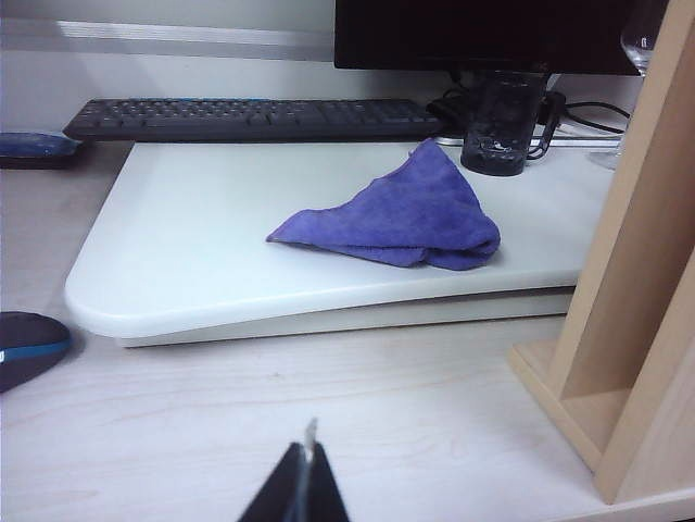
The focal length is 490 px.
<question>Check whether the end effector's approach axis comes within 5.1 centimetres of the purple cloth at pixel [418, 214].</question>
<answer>no</answer>
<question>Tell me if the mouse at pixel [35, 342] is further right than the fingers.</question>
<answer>no</answer>
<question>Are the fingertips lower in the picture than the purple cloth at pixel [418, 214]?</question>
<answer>yes</answer>
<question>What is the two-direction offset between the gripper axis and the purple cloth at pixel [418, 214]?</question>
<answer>right: 54 millimetres; down: 70 millimetres</answer>
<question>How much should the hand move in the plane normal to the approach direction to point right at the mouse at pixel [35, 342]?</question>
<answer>left: 198 millimetres; down: 118 millimetres</answer>
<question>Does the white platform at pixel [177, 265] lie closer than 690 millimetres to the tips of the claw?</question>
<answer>yes</answer>
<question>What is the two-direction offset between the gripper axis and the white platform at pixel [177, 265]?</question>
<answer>left: 120 millimetres; down: 92 millimetres</answer>
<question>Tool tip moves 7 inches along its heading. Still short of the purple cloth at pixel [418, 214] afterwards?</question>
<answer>yes</answer>
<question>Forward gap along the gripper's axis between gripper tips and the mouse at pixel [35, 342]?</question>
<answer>roughly 185 millimetres</answer>
